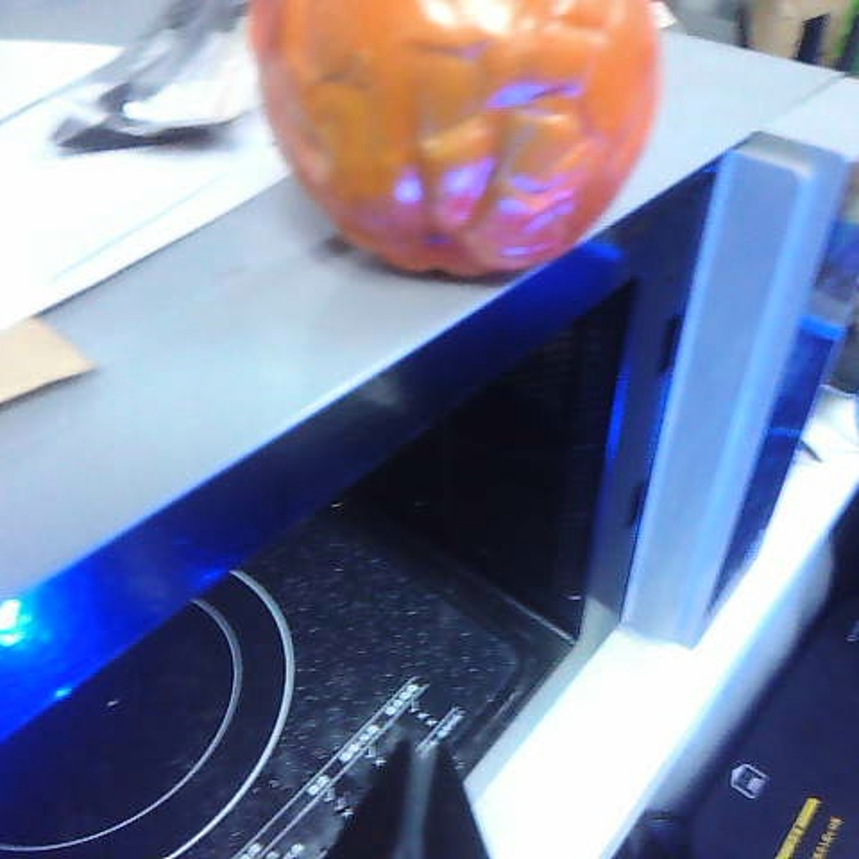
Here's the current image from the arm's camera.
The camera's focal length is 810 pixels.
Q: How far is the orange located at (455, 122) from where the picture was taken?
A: 5.1 inches or so.
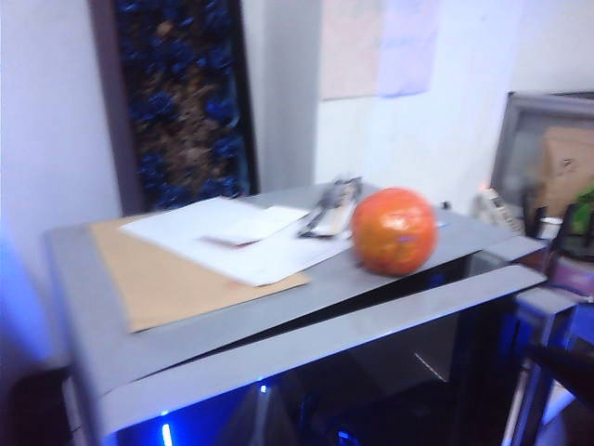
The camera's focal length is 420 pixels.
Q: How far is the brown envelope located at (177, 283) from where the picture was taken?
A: 13.7 inches or so.
